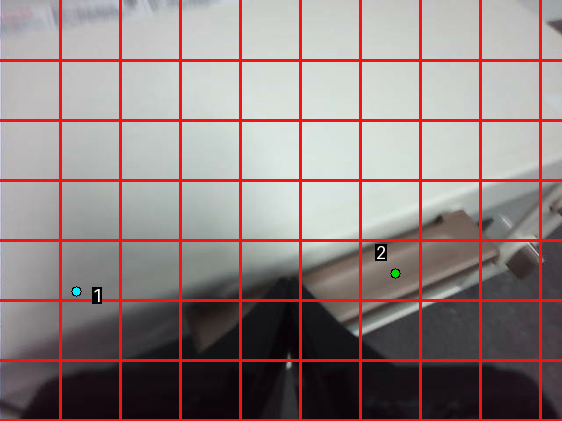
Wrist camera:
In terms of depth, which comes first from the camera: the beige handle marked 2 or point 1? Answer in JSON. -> {"value": "point 1"}
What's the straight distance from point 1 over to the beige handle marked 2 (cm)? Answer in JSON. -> {"value_cm": 12.5}
